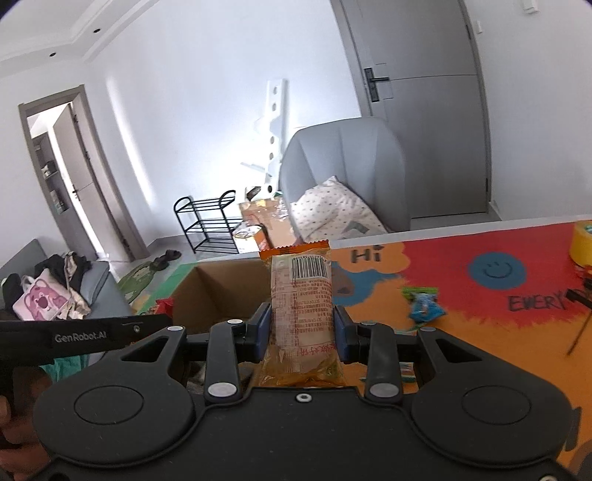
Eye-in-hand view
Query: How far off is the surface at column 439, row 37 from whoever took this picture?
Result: 1221 mm
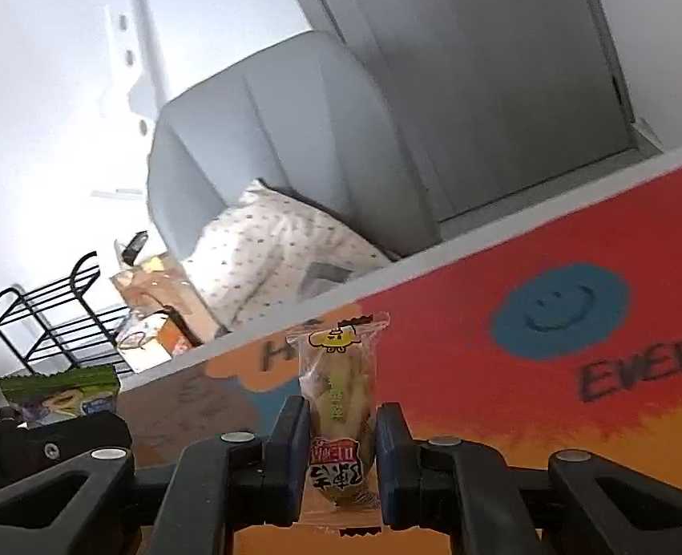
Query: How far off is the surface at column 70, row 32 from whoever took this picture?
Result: 1748 mm
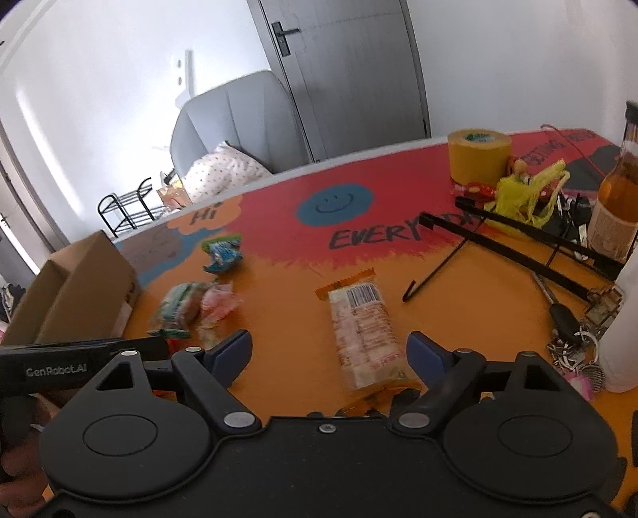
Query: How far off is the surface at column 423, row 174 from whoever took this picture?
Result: 360 mm
